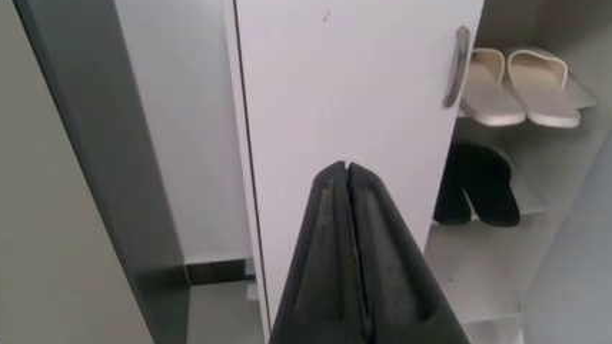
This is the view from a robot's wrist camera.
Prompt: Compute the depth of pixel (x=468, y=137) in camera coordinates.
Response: 956 mm

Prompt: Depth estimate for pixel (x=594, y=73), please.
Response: 681 mm

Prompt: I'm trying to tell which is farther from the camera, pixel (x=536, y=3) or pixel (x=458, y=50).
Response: Pixel (x=536, y=3)

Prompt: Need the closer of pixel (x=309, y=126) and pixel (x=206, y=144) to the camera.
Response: Pixel (x=309, y=126)

